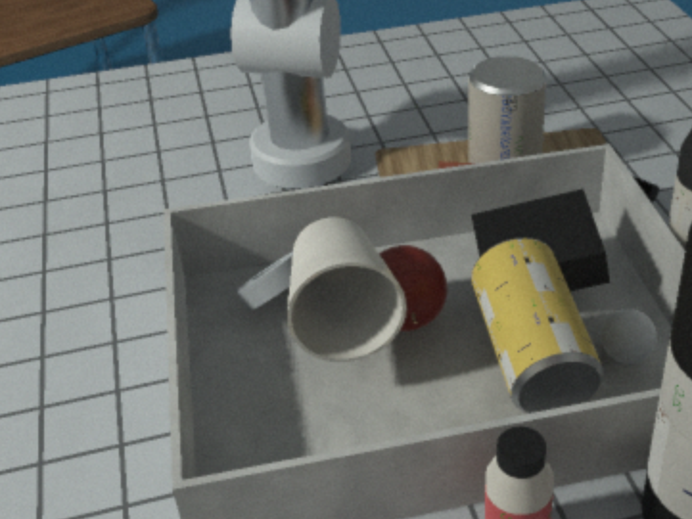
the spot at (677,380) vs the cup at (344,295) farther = cup at (344,295)
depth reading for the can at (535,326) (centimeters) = 67.5
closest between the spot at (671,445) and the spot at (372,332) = spot at (671,445)
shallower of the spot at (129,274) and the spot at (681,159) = spot at (681,159)
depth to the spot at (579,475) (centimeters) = 69.0
